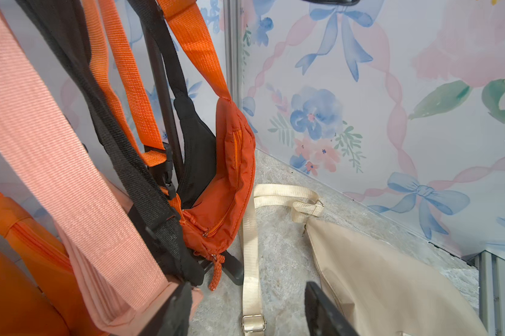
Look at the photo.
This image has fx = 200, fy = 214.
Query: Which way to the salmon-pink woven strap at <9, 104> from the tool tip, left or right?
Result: left
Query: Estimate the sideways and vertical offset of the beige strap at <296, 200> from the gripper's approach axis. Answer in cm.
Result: right by 11.5 centimeters, down by 18.8 centimeters
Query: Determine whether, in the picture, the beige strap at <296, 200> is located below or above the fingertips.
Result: above
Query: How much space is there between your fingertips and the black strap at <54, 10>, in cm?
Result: 19.9 centimeters
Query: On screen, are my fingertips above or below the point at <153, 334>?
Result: above
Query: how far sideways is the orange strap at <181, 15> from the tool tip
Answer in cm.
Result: left by 7.2 centimeters
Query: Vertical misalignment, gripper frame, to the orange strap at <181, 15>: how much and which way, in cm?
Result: up by 13.2 centimeters
